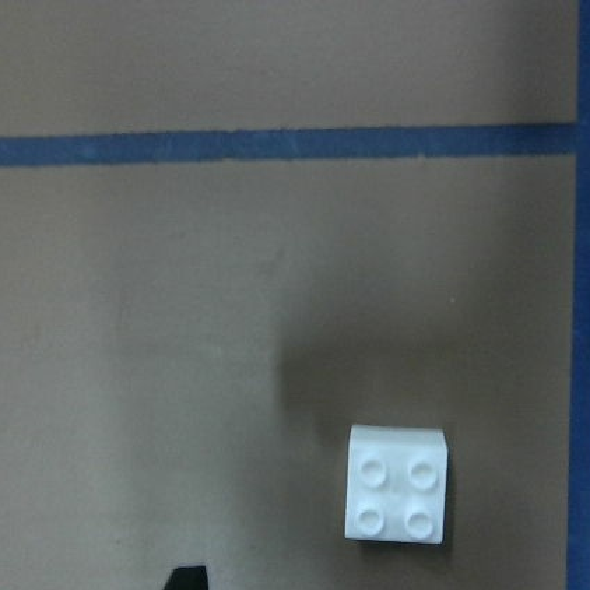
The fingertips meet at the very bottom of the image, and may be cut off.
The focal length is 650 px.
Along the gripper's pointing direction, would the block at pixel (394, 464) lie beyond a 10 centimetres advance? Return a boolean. False
